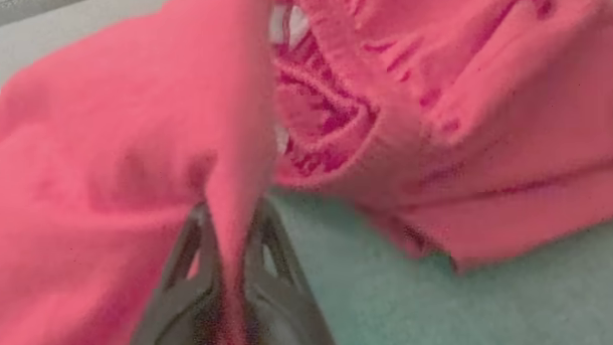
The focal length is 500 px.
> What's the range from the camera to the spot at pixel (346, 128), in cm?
It's about 17.7 cm away.
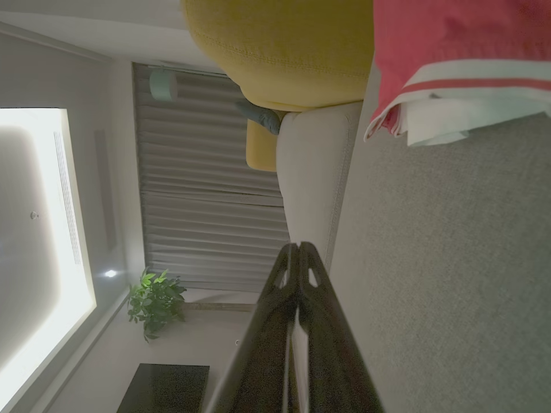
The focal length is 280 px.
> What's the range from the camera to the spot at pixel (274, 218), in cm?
It's about 406.7 cm away.
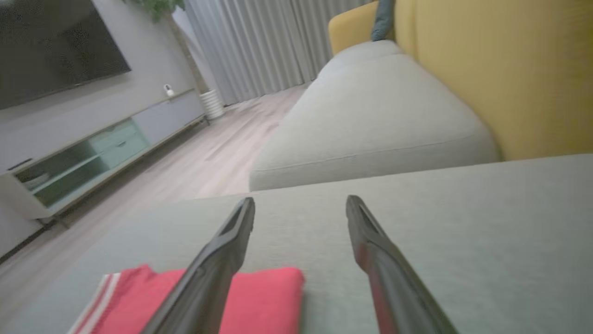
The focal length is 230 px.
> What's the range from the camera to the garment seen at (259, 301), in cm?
It's about 17.9 cm away.
